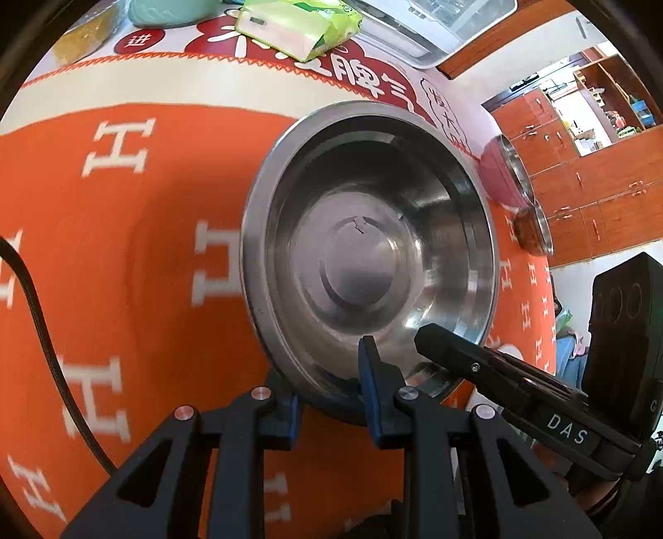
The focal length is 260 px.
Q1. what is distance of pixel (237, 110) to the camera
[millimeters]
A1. 146 millimeters

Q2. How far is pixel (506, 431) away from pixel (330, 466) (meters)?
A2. 0.122 meters

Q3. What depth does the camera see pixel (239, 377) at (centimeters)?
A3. 12.1 centimeters

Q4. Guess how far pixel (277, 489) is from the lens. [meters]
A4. 0.114 meters

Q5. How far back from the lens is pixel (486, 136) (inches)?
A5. 16.8 inches

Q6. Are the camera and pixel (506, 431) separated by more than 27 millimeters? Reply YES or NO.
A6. YES

